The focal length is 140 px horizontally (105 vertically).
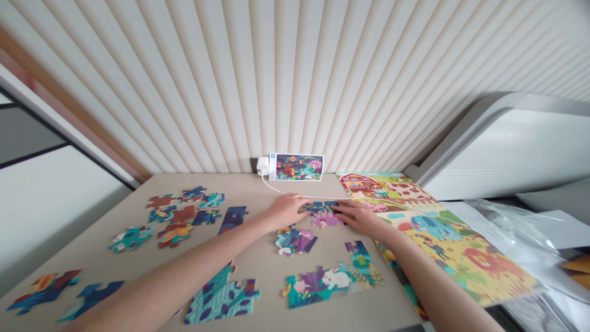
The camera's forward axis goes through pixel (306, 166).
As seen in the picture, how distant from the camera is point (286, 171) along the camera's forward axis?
1.529ft

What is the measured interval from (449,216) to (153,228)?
762 millimetres

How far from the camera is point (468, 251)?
335 millimetres

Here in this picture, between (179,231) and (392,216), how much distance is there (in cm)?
51.5

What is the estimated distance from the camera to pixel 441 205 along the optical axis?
471mm

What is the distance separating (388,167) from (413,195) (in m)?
0.164

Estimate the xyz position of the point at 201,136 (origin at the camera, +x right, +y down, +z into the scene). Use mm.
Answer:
(-273, -104, 371)

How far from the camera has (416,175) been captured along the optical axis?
0.559 m

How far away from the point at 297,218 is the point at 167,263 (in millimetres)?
218

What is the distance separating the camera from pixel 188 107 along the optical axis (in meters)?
0.313

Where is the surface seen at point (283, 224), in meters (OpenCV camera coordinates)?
(-0.046, 0.157, 0.293)

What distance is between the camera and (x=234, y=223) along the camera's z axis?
32.5 cm

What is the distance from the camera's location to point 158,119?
0.327 metres

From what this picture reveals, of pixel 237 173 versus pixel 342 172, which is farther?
pixel 342 172

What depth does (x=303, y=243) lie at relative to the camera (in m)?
0.303

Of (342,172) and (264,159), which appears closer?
(264,159)

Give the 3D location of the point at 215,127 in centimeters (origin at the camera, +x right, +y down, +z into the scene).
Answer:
(-22.6, -13.1, 35.8)

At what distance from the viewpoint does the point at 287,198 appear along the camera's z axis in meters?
0.341

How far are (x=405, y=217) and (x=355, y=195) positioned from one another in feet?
0.493

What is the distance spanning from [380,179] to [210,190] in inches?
22.67
